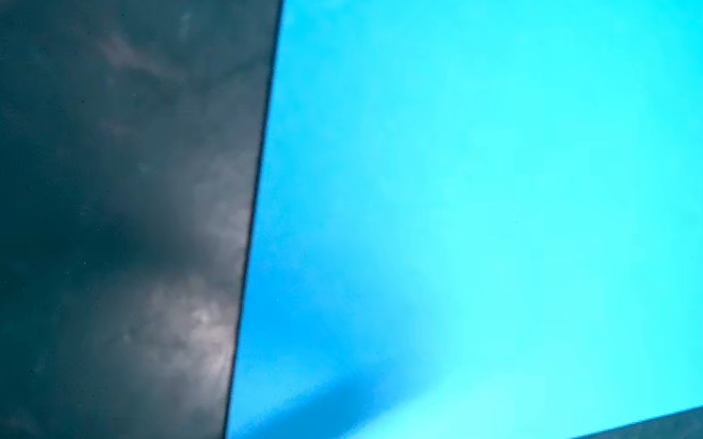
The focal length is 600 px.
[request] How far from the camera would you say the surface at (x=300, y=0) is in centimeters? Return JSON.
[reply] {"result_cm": 8.4}
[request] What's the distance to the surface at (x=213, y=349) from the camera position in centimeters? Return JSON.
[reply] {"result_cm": 9.3}
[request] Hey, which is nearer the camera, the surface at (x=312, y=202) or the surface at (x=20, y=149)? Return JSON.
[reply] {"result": "surface at (x=20, y=149)"}
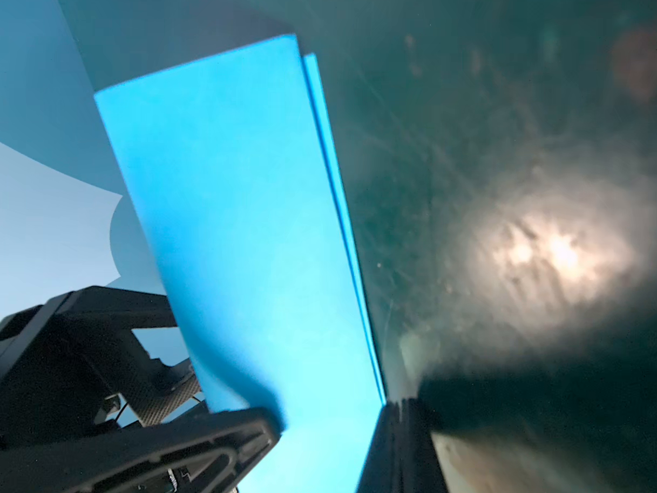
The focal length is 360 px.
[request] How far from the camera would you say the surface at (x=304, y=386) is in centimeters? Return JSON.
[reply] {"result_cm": 11.4}
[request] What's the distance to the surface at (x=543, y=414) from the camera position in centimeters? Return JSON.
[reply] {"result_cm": 5.6}
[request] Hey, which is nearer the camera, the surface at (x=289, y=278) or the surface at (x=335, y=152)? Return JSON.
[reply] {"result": "surface at (x=335, y=152)"}
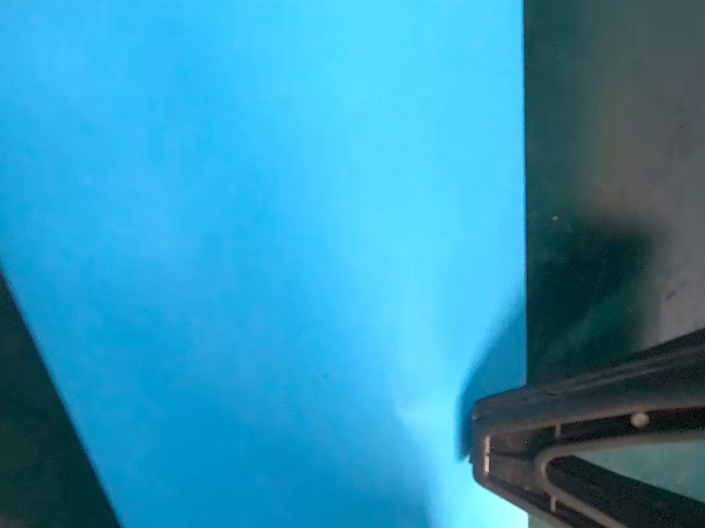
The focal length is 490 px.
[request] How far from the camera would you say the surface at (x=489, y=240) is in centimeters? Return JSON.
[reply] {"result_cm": 10.1}
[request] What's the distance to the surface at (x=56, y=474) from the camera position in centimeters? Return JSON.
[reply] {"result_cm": 7.5}
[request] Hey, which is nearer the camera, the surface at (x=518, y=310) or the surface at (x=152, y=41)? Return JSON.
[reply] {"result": "surface at (x=152, y=41)"}
